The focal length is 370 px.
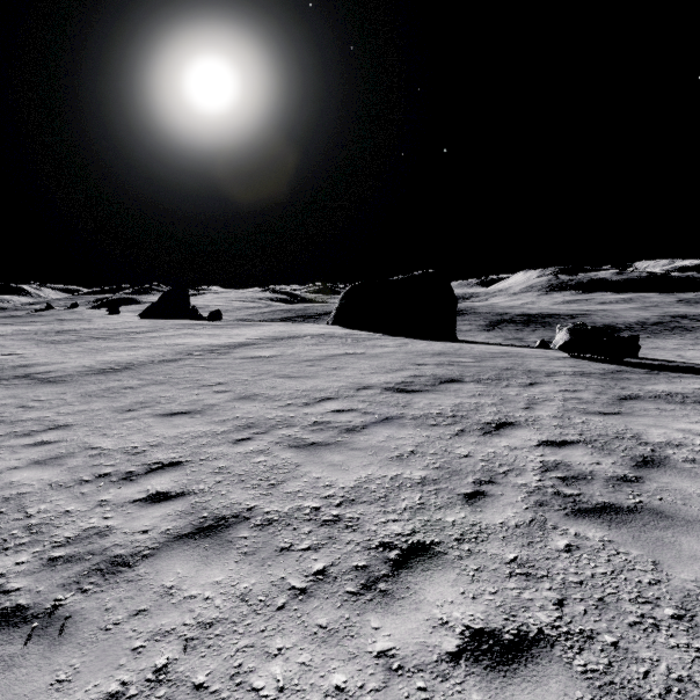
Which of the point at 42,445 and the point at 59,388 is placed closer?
the point at 42,445

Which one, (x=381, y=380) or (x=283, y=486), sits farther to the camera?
(x=381, y=380)

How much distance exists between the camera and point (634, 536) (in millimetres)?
3651

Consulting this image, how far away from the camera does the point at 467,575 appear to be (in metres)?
3.20

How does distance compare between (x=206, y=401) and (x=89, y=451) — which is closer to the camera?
(x=89, y=451)

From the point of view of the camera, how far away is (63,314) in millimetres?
59102

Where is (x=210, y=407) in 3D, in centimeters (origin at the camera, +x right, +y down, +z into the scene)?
(-340, 141, 898)

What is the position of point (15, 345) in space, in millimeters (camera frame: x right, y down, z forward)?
(-22269, -229, 24468)

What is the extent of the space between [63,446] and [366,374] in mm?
7829

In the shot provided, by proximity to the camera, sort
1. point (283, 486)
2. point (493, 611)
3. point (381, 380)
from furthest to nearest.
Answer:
point (381, 380) → point (283, 486) → point (493, 611)

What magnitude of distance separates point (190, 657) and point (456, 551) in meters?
2.32

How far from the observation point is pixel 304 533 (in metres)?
3.89

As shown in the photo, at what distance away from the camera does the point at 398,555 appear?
349 centimetres

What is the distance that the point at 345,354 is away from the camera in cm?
1623

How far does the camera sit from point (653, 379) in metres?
10.6

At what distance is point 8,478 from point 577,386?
39.4 ft

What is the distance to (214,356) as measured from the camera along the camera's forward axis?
17049 mm

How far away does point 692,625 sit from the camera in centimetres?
268

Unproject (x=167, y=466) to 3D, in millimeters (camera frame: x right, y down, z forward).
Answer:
(-2843, 1822, 5744)

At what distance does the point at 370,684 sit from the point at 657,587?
2.46 meters

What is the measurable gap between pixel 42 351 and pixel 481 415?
24.7 m

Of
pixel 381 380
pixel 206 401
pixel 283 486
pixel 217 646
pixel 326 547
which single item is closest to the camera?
pixel 217 646

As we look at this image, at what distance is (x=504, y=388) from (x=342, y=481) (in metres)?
6.35
